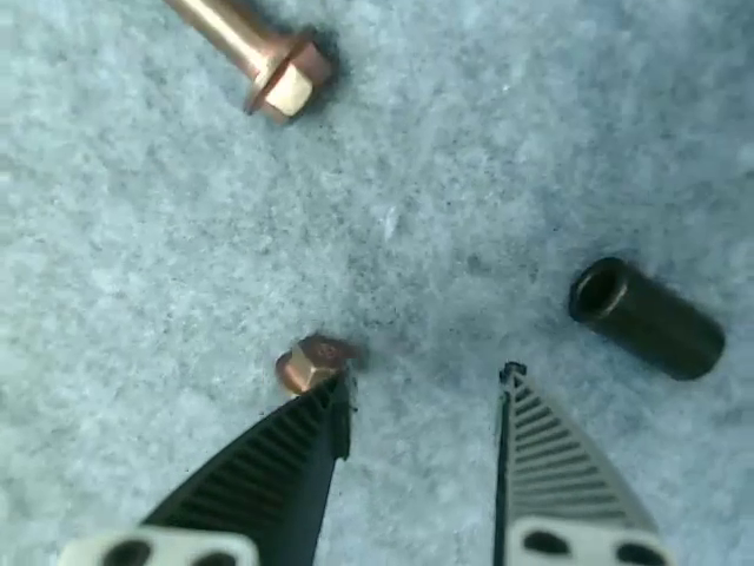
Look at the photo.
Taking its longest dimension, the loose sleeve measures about 4 cm.
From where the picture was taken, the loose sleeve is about 13 cm away.
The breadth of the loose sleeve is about 2 cm.
